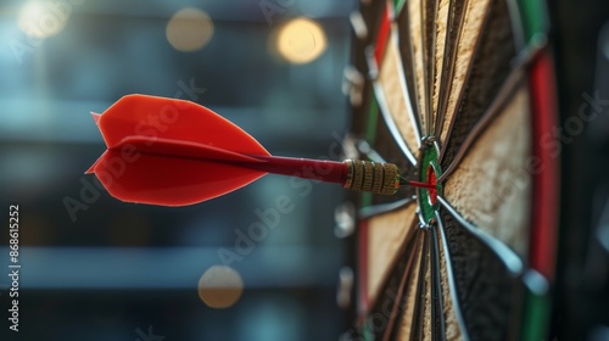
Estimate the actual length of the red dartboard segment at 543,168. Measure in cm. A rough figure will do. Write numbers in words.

Seven centimetres

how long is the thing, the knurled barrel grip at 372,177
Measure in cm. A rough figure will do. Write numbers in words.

Two centimetres

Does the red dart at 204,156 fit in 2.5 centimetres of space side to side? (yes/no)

No

